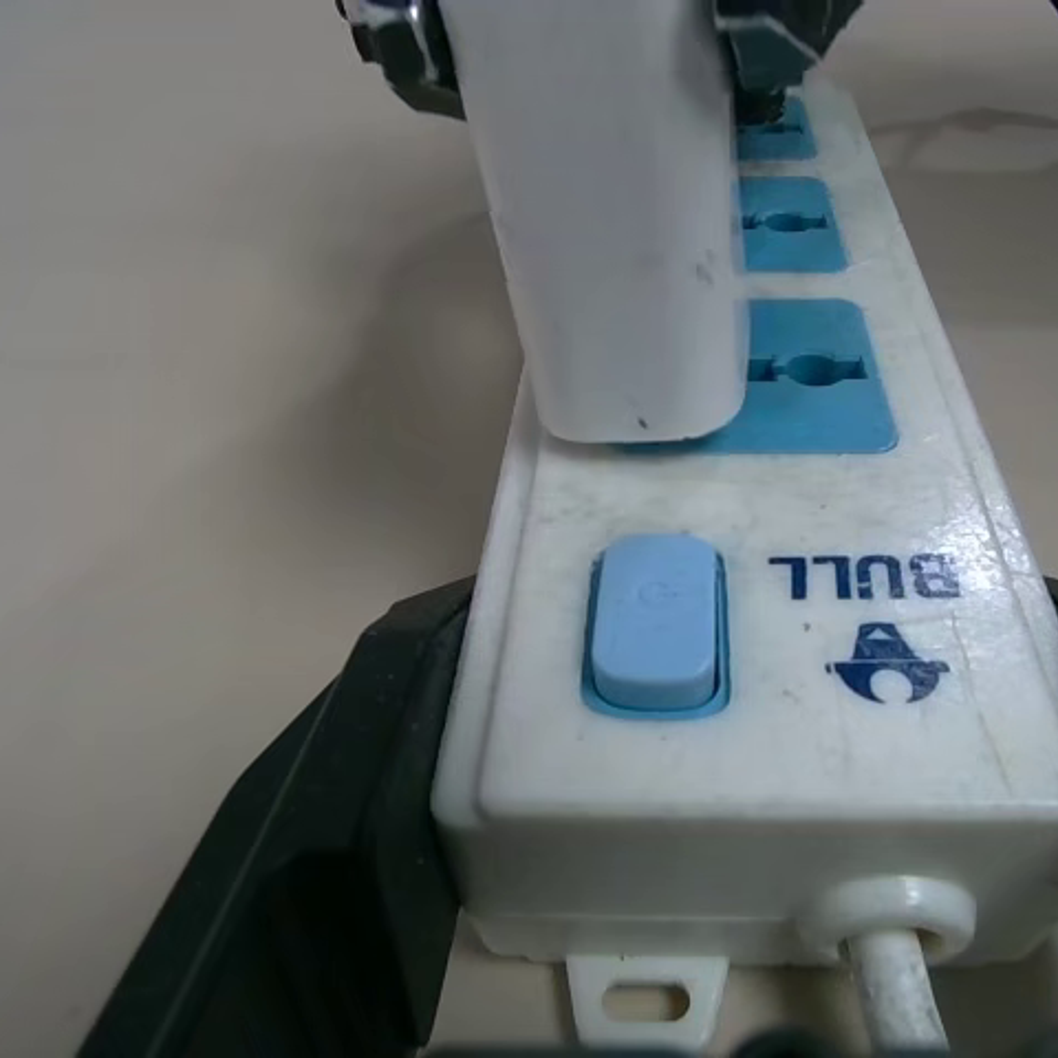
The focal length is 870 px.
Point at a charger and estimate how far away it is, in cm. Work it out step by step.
Pixel: (605, 223)
Edges: (497, 236), (736, 178)
Size in the image = sqrt((736 - 497)**2 + (236 - 178)**2) = 246 px
Actual size ~ 2.2 cm
Distance = focal length * actual size / size in the image = 870 * 2.2 / 246 = 7.8 cm
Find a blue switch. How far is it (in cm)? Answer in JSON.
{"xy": [653, 627], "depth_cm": 7.8}
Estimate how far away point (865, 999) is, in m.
0.07
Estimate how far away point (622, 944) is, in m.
0.09
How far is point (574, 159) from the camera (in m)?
0.07
